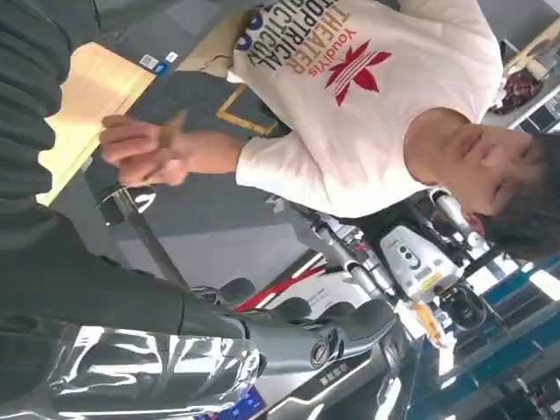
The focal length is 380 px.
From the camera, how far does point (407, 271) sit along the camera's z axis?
1823 millimetres

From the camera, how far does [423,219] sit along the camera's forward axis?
1910mm

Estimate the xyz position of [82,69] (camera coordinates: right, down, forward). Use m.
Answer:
(-0.251, -0.180, 0.499)

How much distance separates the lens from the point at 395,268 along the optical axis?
1858 millimetres

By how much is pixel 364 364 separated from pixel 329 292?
1.458 m

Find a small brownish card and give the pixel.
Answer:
[171, 130]

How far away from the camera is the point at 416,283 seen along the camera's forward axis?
1.803 metres

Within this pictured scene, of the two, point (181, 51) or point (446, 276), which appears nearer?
point (181, 51)

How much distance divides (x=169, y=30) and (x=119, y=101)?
0.134 metres

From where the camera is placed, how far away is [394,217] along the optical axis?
6.252ft

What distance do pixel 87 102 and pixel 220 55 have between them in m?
0.406

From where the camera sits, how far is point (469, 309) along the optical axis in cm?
182.6

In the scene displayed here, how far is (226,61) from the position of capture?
35.42 inches

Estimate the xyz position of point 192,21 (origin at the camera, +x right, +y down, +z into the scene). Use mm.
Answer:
(-119, -261, 532)

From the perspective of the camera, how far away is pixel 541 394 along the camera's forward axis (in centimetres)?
167.9

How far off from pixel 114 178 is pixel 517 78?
2.572 meters

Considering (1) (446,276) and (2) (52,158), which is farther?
(1) (446,276)
